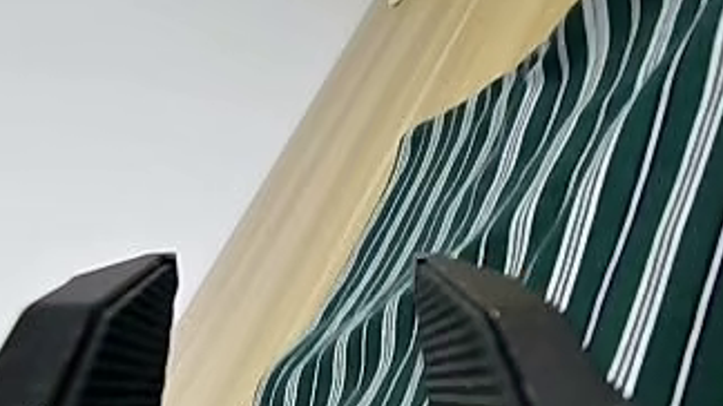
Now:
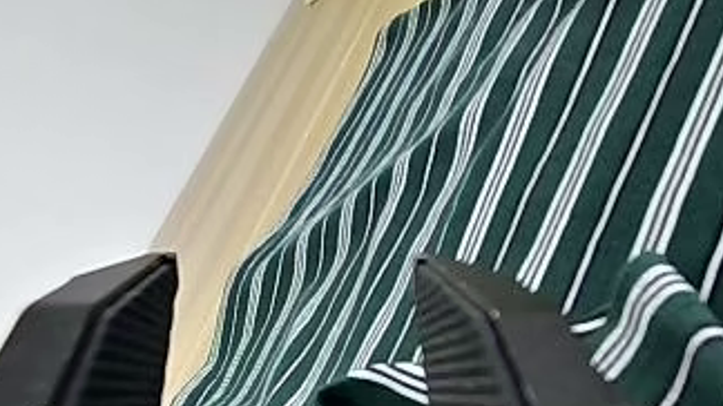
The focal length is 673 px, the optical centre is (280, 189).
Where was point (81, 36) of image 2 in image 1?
[163, 40]
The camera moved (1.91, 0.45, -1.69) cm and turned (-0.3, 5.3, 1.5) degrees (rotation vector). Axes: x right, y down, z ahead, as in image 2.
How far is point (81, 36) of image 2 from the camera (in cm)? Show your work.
Match in image 1: (163, 40)
Lens distortion: small
With the camera's turn undone = (163, 40) rotated by (0.3, -5.3, -1.5) degrees = (93, 37)
Disparity in x = 93 - 81 = 12 px
Pixels from centre = 93 - 280 = -187 px
Depth = (focal length * move right - pixels from centre * move ahead) / disparity = (673 * 1.91 - (-187) * (-1.69)) / 12 = (1285.43 - 316.03) / 12 = 969.4 / 12 = 80.8 cm
